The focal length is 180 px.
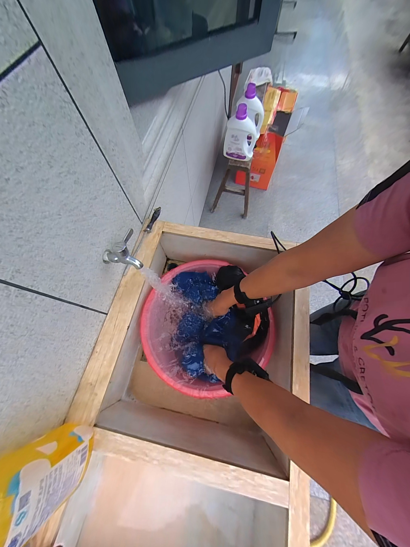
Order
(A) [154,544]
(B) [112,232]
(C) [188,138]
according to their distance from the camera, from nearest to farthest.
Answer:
(B) [112,232] → (A) [154,544] → (C) [188,138]

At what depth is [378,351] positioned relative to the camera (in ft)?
0.745

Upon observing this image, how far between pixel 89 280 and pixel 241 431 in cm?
60.3

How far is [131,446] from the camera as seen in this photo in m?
0.388

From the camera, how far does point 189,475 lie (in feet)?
1.205

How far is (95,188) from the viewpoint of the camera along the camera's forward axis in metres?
0.375

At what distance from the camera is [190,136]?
1355 millimetres

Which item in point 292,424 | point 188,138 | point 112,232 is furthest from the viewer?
point 188,138

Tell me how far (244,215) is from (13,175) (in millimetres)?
1533

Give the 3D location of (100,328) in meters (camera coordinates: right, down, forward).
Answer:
(-0.270, 0.143, 0.474)

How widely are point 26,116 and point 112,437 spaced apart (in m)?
0.578

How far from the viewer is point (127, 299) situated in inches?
20.02

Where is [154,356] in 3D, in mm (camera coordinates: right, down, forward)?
(-144, 239, 523)

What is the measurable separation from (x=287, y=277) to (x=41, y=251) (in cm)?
43.7

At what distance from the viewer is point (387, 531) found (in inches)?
6.00

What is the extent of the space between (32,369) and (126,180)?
1.417ft

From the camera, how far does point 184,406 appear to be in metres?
0.585

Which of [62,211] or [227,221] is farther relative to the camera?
[227,221]

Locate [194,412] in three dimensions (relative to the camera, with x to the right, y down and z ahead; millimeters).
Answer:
(-34, 439, 578)

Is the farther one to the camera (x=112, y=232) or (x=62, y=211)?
(x=112, y=232)

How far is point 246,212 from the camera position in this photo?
1592 millimetres

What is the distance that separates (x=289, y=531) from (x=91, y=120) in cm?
82.5
